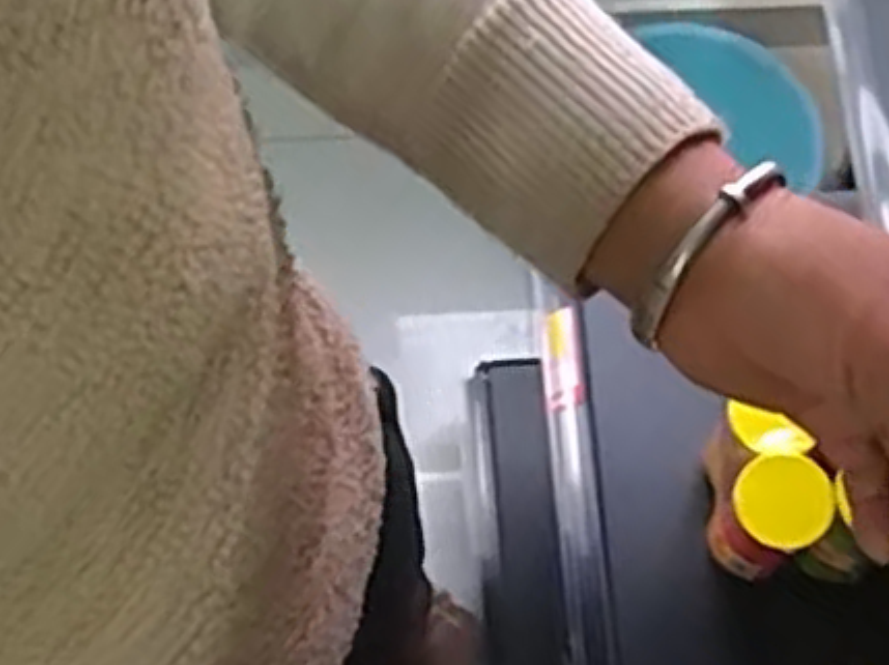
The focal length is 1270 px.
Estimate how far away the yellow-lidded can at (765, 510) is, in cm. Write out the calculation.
Endpoints: (708, 518), (838, 518)
Real span ≈ 9.9 cm
Apparent span = 838 - 708 = 130 px
Depth = focal length * real span / apparent span = 1270 * 9.9 / 130 = 96.7 cm
